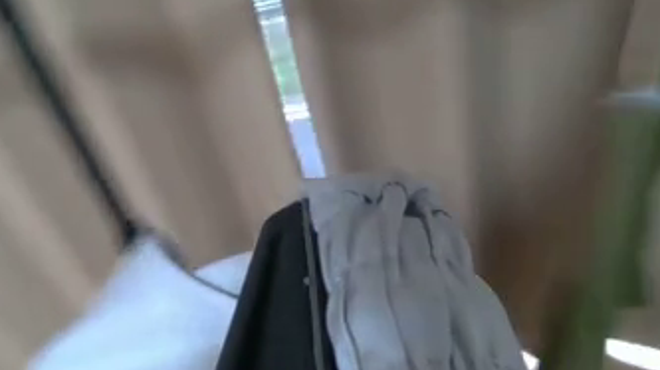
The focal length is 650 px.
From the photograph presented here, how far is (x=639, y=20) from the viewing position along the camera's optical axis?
0.714m

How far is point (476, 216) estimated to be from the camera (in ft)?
2.998

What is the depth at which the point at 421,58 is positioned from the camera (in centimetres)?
73.7

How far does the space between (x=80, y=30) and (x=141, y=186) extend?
22.7 cm

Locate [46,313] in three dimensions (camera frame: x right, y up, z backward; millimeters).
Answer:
(-468, -211, -1021)

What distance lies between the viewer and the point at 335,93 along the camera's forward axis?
0.758 meters

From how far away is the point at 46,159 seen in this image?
798 millimetres

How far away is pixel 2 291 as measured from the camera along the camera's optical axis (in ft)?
3.224

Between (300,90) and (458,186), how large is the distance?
25.9 cm

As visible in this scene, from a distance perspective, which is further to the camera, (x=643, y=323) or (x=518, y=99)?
(x=643, y=323)

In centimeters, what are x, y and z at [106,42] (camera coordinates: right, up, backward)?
(-24.1, 15.3, -69.8)

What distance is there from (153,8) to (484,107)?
0.392 m

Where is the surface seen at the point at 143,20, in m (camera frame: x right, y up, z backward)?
(-0.195, 0.171, -0.682)

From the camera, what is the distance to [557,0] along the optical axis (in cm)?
70.5

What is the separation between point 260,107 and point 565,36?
0.342 metres

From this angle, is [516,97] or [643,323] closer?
[516,97]

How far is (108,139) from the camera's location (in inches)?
30.86

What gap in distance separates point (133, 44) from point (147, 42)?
0.052 ft

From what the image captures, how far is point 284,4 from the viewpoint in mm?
685

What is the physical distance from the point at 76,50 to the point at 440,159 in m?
0.451
